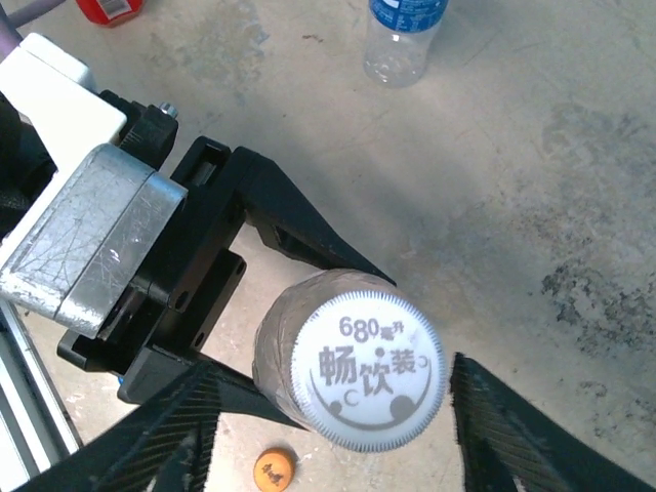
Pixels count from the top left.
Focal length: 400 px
[request] Fingertips to the white cap at pixel (369,382), what's the distance? A rough figure will do.
[reply] 2 centimeters
[request] How far would my fingertips travel in a straight line to get to the orange cap at pixel (274,468)? A rough figure will do.
[reply] 24 centimeters
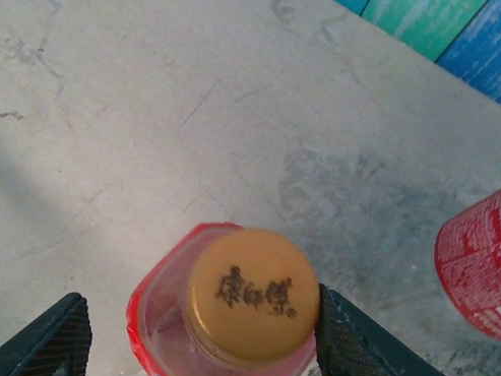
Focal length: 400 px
[request] Fingertips to the red-labelled bottle at pixel (483,260), what's the distance? A rough figure will do.
[reply] 15 centimeters
